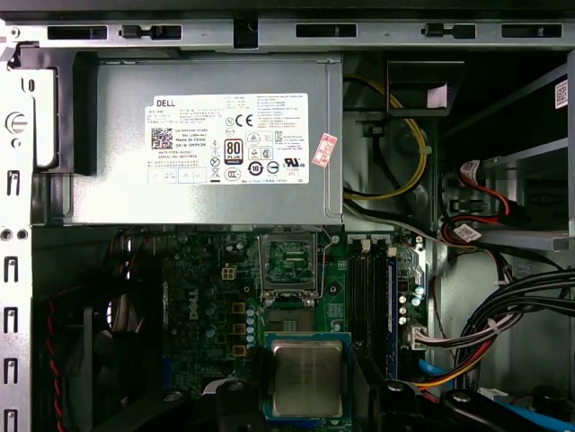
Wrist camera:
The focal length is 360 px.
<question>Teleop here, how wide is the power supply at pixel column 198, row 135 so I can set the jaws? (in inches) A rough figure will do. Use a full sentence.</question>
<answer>A gripper closing on the power supply at pixel column 198, row 135 needs an opening of about 4 in.</answer>
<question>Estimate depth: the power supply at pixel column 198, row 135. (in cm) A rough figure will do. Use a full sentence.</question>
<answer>Measured from the camera, the power supply at pixel column 198, row 135 is 17 cm away.</answer>
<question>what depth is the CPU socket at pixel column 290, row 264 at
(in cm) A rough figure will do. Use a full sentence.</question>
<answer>The range from the camera to the CPU socket at pixel column 290, row 264 is 31 cm.</answer>
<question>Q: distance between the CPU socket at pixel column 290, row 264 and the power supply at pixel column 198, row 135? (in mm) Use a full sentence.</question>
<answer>From the CPU socket at pixel column 290, row 264 to the power supply at pixel column 198, row 135 it is 167 mm.</answer>
